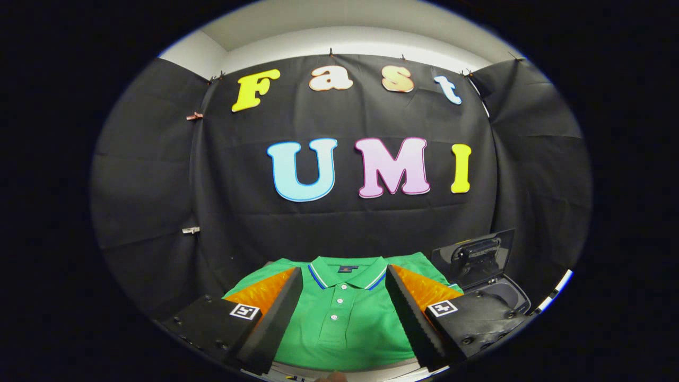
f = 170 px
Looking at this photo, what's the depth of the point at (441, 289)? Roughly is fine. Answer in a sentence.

It's roughly 0.08 meters from the lens.

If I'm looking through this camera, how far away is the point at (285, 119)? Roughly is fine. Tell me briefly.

Somewhere near 0.74 meters.

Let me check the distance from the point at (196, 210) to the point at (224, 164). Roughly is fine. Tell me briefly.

~0.35 meters

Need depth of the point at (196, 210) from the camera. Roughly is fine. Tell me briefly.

About 0.71 meters from the camera.

